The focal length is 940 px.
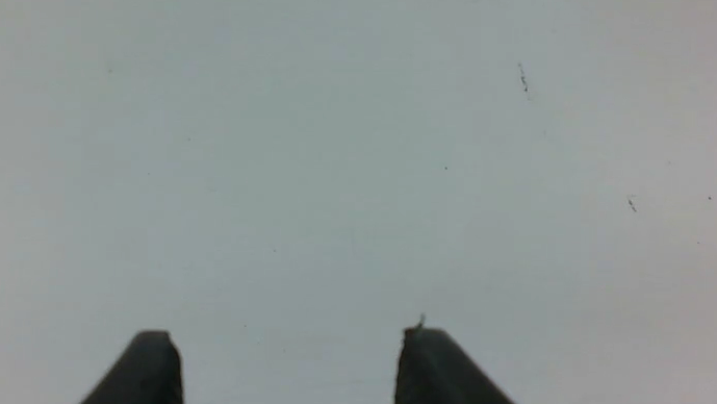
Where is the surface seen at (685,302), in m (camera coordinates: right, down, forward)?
(0.094, 0.029, 0.285)

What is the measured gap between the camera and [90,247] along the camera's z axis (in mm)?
312

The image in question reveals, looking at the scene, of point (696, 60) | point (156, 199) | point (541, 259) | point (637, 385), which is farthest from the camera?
point (696, 60)

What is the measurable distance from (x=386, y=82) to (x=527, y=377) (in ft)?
0.450

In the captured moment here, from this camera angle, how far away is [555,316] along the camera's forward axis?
0.930ft

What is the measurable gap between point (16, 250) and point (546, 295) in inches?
6.84

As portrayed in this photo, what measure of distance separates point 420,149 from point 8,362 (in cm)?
15.5

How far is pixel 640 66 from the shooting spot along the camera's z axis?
14.13 inches

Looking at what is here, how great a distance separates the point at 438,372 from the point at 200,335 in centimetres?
19.0

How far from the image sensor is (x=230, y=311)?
28.9 cm

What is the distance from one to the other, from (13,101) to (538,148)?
0.206 m

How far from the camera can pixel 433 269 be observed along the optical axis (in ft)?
0.975

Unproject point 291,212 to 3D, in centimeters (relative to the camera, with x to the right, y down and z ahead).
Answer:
(-2.3, 0.4, 31.7)

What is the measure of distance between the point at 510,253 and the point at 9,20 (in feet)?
0.823

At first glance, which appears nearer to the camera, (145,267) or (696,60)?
(145,267)

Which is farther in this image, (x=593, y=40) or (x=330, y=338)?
(x=593, y=40)

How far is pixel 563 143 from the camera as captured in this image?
0.333 m

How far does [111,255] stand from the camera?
12.13 inches

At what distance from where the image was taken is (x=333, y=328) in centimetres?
28.3

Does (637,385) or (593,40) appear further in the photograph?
(593,40)

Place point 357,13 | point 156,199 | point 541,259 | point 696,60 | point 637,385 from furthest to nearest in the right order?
point 357,13
point 696,60
point 156,199
point 541,259
point 637,385

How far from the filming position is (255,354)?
0.278m

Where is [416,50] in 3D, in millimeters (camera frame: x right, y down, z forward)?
(23, -60, 374)
